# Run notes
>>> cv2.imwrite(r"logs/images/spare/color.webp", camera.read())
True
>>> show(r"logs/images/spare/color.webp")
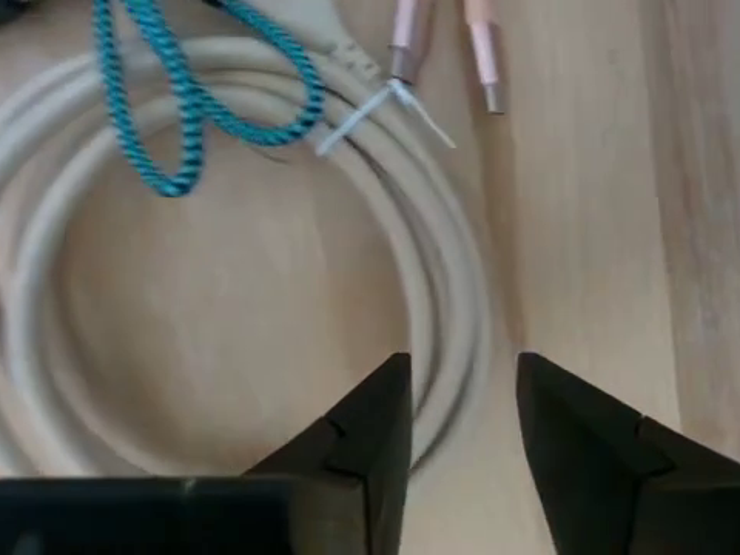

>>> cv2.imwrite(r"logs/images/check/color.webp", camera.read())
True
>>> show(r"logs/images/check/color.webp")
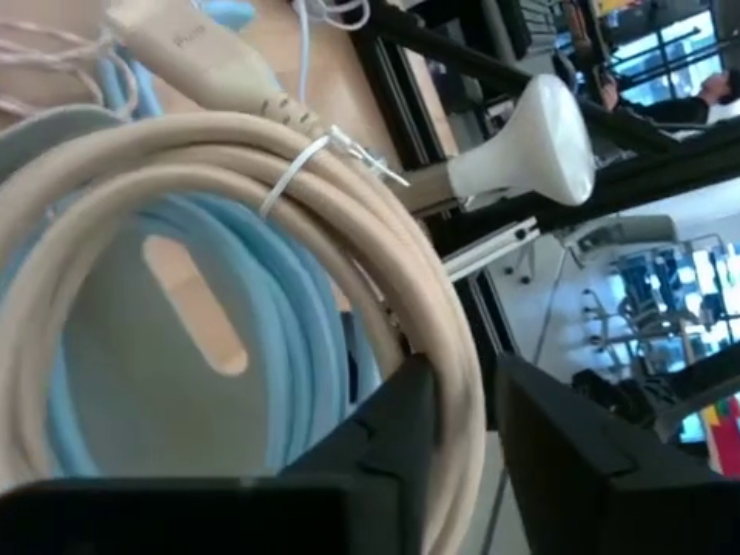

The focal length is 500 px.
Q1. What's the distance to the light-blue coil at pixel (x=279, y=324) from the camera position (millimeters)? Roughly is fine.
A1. about 133 mm

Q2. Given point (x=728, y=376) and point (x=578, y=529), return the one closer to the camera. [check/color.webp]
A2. point (x=578, y=529)

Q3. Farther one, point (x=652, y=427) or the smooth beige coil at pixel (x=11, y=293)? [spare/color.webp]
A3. the smooth beige coil at pixel (x=11, y=293)

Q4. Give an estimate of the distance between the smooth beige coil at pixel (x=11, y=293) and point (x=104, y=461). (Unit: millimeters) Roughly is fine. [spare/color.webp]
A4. about 48 mm

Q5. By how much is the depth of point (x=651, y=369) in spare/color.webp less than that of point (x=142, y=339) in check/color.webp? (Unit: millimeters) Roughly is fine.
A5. 74 mm

